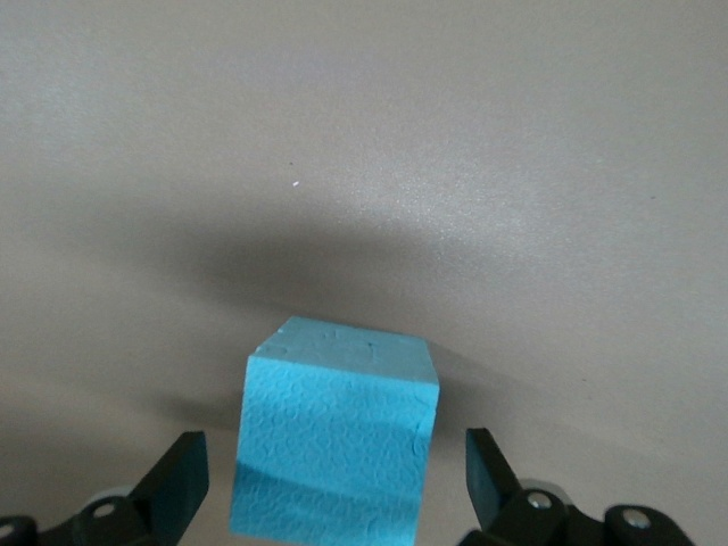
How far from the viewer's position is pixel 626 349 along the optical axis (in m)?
0.18

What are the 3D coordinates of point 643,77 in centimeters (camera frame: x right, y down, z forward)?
(10.8, -7.7, 17.0)

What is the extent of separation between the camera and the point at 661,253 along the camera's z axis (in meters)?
0.18

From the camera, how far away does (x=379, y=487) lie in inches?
4.96

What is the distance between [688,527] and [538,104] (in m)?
0.19

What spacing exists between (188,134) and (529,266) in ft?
0.49

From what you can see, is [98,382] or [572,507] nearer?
[572,507]

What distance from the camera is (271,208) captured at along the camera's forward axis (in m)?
0.18

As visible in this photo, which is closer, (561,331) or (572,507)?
(572,507)

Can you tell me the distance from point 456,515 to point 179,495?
4.73 inches

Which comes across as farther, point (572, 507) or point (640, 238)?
point (640, 238)

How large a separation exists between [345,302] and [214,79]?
104 millimetres

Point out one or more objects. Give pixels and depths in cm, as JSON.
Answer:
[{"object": "cyan block", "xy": [334, 445], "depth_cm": 12.5}]

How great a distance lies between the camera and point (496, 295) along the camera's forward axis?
0.18m

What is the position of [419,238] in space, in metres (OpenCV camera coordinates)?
(0.021, -0.015, 0.179)

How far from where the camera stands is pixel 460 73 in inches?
6.78

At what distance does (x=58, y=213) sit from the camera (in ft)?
0.60

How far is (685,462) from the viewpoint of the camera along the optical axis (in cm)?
18.4
